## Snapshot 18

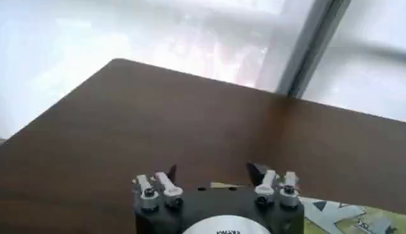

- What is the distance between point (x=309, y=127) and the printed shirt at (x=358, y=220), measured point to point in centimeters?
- Around 21.1 cm.
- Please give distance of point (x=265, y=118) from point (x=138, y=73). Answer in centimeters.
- Around 31.4 cm.
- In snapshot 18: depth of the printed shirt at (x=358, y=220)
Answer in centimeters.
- Around 26.6 cm.
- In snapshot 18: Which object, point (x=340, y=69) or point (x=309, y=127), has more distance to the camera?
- Point (x=340, y=69).
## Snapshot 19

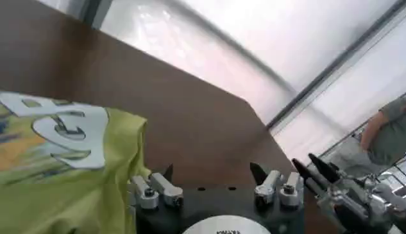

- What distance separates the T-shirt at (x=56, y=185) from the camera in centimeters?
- Around 20.8 cm.
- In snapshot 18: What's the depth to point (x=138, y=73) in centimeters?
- Around 51.0 cm.
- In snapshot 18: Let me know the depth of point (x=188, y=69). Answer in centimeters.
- Around 71.7 cm.
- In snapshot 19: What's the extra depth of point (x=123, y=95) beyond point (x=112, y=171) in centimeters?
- Around 14.9 cm.
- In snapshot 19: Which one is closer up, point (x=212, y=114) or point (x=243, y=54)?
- Point (x=212, y=114).
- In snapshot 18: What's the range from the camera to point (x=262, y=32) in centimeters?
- Around 65.0 cm.
